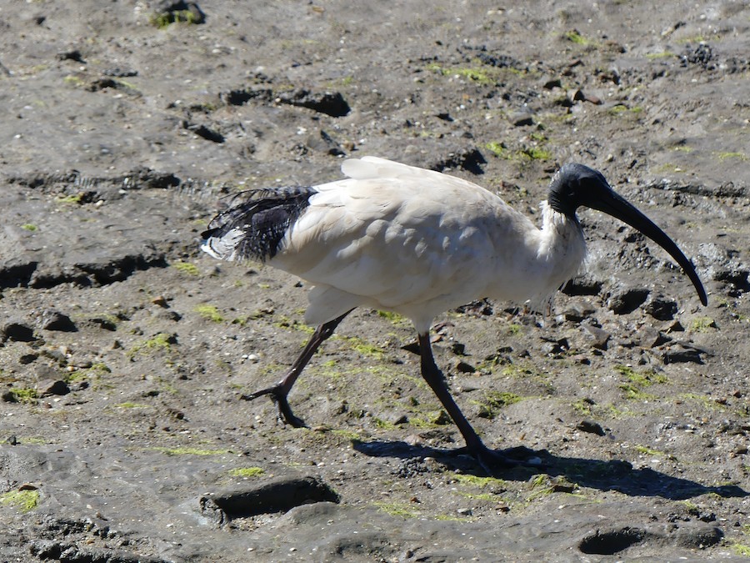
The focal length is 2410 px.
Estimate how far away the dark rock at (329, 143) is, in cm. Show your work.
Edges: (317, 131), (345, 155)
Actual size ≈ 28.9 cm
Size in the image = √((345 - 317)² + (155 - 131)²) = 37 px
Distance from the camera = focal length · actual size / size in the image = 2410 · 28.9 / 37 = 1882.4 cm
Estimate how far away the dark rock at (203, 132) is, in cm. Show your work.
Edges: (185, 122), (224, 142)
Actual size ≈ 34.8 cm
Size in the image = √((224 - 185)² + (142 - 122)²) = 44 px
Distance from the camera = focal length · actual size / size in the image = 2410 · 34.8 / 44 = 1906.1 cm
